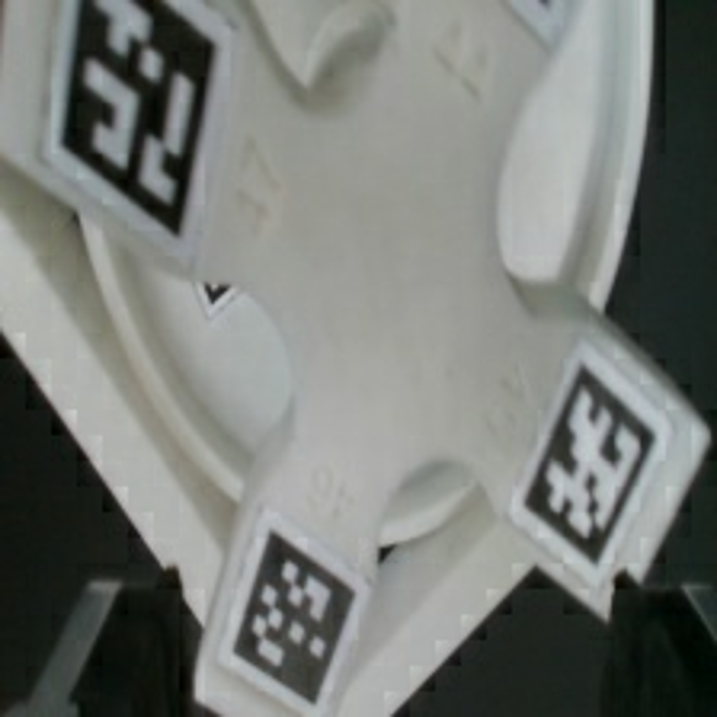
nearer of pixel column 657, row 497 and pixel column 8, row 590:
Pixel column 657, row 497
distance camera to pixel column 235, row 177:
8.4cm
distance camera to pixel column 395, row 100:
8.3cm
